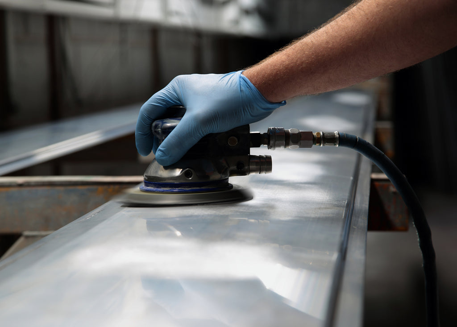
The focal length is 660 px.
Prompt: Would you say the abrasive sanding disc sits under 160 centimeters away from the camera? Yes or no?
Response: yes

Prompt: What's the straight distance from the pneumatic orbital sander seen at x=209, y=166 over to the abrasive sanding disc seen at x=183, y=197?
Response: about 4.7 centimeters

Prompt: how far away is the quick-connect coupler seen at x=298, y=138 from the spot at pixel x=28, y=224
Response: about 34.9 centimeters

Prompt: At what distance from the camera does the quick-connect coupler seen at x=298, y=138 appear?
Response: about 75.5 centimeters

Prompt: Please compute the straight-line distance between the blue nitrile glove seen at x=201, y=112 and the spot at pixel x=402, y=226.
Response: about 31.2 centimeters

Prompt: I want to know how far the pneumatic orbital sander is from the camera.
Response: about 73.5 centimeters

Prompt: How far away does the blue nitrile glove sit from the point where this was shot?
Response: about 71.9 centimeters

Prompt: I want to know how far the spot at pixel x=230, y=142 is from the camera.
Response: about 74.9 centimeters

